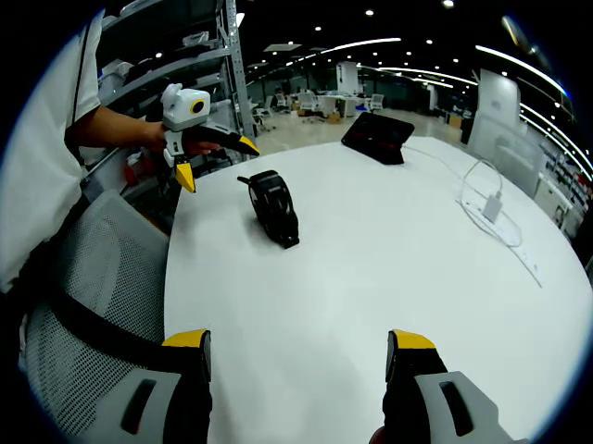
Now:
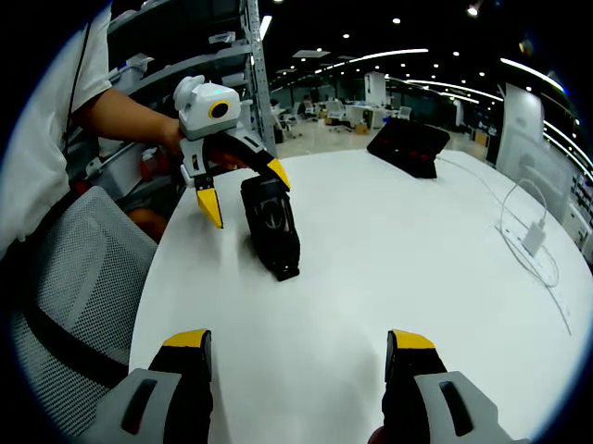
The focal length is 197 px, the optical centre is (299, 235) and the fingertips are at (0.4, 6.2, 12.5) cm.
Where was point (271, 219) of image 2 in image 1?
[279, 202]
